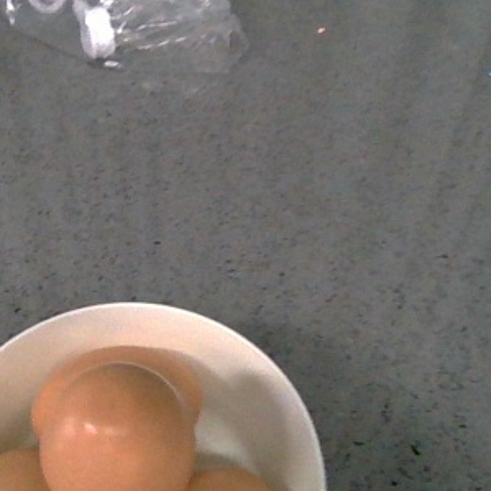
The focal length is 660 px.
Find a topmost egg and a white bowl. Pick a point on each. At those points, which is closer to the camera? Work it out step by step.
Topmost egg: at (119, 440), depth ~ 16.4 cm
White bowl: at (306, 452), depth ~ 19.7 cm
Compare the depths: 16.4 < 19.7
Closer: topmost egg
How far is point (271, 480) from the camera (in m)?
0.209
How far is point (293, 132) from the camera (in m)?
0.391
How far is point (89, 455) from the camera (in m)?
0.165
